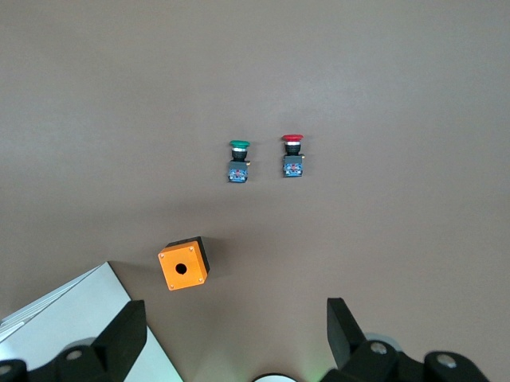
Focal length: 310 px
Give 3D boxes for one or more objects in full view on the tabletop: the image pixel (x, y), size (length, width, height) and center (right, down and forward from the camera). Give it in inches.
- orange box with hole: [184, 263], [3.4, 3.2, 2.4], [-5.3, 5.4, 24.3] in

